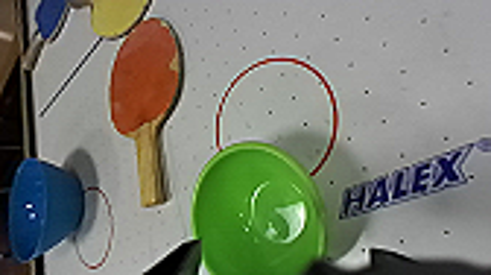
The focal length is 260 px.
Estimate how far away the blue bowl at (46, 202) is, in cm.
37.6
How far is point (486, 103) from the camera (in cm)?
15.4
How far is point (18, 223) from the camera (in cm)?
44.8
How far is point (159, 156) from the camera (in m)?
0.328
